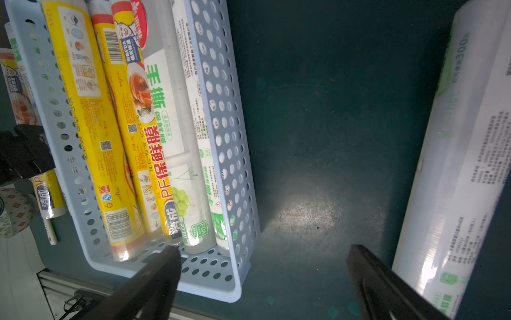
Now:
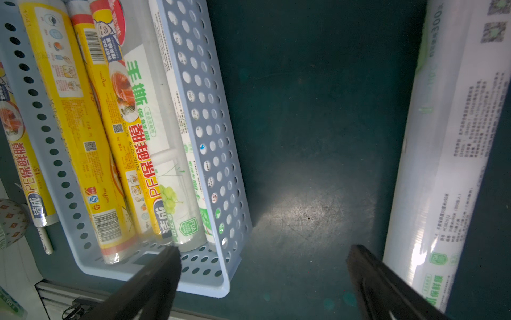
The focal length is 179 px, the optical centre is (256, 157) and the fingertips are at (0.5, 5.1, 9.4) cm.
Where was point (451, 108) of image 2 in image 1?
[472, 135]
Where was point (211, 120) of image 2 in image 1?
[229, 128]
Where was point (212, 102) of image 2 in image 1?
[230, 110]
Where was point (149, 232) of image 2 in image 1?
[158, 231]
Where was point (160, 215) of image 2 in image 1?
[171, 216]
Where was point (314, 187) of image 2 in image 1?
[325, 197]
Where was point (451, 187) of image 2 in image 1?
[466, 211]
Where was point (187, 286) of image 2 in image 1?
[197, 288]
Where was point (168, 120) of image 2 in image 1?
[184, 124]
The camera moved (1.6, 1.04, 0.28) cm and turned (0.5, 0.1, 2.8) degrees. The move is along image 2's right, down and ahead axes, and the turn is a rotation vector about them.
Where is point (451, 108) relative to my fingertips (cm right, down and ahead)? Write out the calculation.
Match in image 1: (472, 135)
Lens distortion: small
With the camera's turn undone = (472, 135) rotated by (-0.5, -0.1, -2.8) degrees = (470, 126)
Shift in x = 470 - 451 = 19 px
Pixels from centre = 470 - 256 = 214 px
Depth = (focal length * move right - pixels from centre * move ahead) / shift = (179 * 1.6 - 214 * 0.28) / 19 = (286.4 - 59.92) / 19 = 226.48 / 19 = 11.9 cm
Right of the camera ≈ 13.0 cm
Down from the camera ≈ -3.1 cm
Offset = (right, down, depth) - fingertips = (13.0, -3.1, 11.9) - (0.5, 5.1, 9.4) = (12.5, -8.2, 2.5) cm
Between the fingers? no
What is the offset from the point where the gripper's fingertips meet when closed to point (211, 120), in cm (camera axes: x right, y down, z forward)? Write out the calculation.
Match in image 1: (229, 128)
Lens distortion: small
With the camera's turn undone = (229, 128) rotated by (-0.5, -0.1, -2.8) degrees = (227, 131)
Shift in x = 227 - 211 = 16 px
Pixels from centre = 227 - 256 = -29 px
Depth = (focal length * move right - pixels from centre * move ahead) / shift = (179 * 1.6 - (-29) * 0.28) / 16 = (286.4 - (-8.12)) / 16 = 294.52 / 16 = 18.4 cm
Right of the camera ≈ -4.7 cm
Down from the camera ≈ -3.6 cm
Offset = (right, down, depth) - fingertips = (-4.7, -3.6, 18.4) - (0.5, 5.1, 9.4) = (-5.2, -8.7, 9.0) cm
Between the fingers? no
